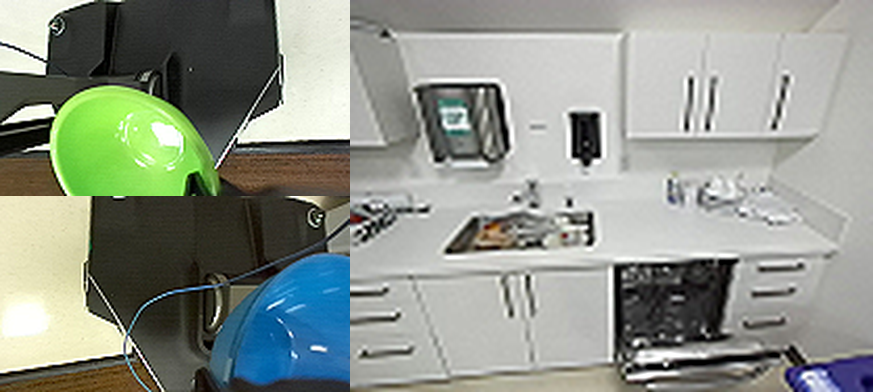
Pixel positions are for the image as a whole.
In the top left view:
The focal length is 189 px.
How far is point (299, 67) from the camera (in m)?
0.616
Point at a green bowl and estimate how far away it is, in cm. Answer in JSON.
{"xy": [130, 140], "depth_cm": 17.1}
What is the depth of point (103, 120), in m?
0.157
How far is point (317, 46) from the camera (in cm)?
60.0
